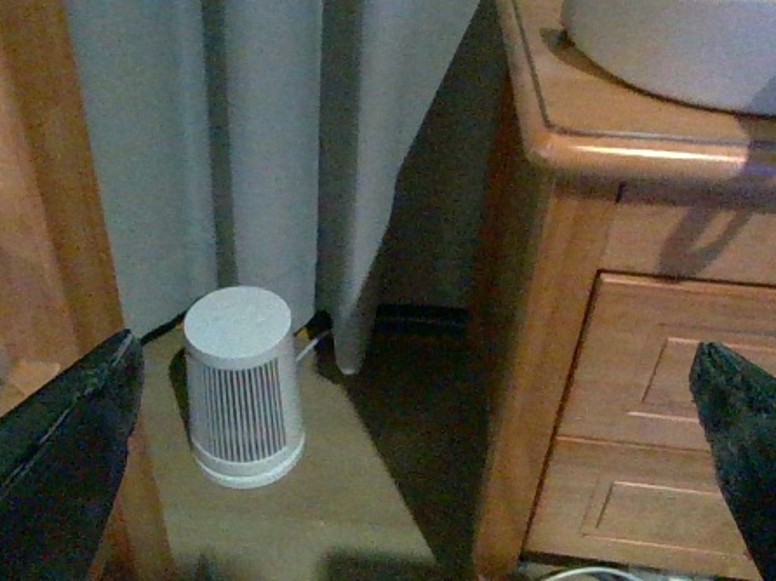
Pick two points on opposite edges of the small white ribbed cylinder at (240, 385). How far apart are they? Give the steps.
Actual span: about 22.7 cm
Edge pixels: (229, 288), (252, 487)
Apparent span = sqrt((252 - 229)^2 + (487 - 288)^2) = 200 px
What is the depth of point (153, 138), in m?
0.735
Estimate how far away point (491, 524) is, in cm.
56.5
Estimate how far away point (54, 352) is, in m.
0.345
